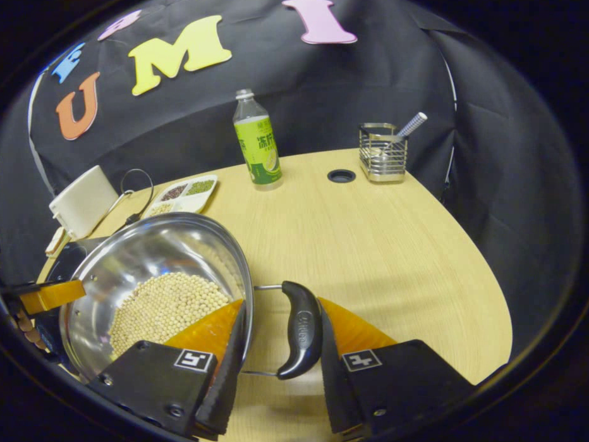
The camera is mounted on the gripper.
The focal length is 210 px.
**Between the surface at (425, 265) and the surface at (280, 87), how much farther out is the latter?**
29.0 cm

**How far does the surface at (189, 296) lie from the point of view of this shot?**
19.2 cm

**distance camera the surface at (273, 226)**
29.2 cm

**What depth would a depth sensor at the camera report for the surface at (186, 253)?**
21.5 cm

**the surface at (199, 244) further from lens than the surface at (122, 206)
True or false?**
false

